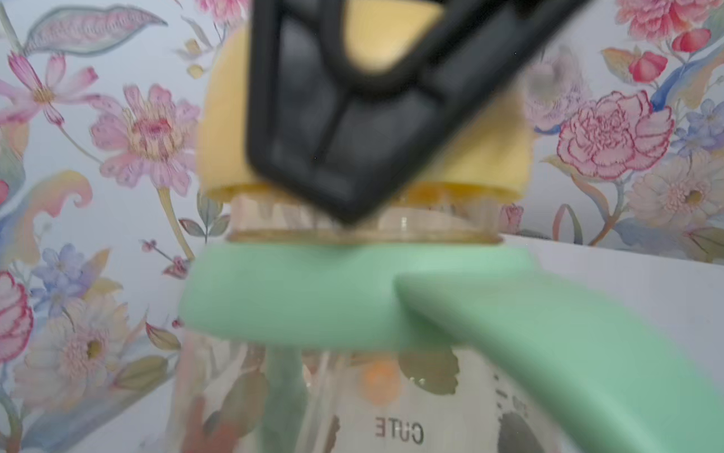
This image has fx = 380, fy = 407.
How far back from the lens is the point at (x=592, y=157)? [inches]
24.3 in
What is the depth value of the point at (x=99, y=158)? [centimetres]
48.2 cm
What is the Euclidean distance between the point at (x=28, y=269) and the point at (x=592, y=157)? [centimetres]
80.6 cm
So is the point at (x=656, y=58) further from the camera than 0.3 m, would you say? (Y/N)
Y
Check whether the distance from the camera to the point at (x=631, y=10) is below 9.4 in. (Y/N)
N
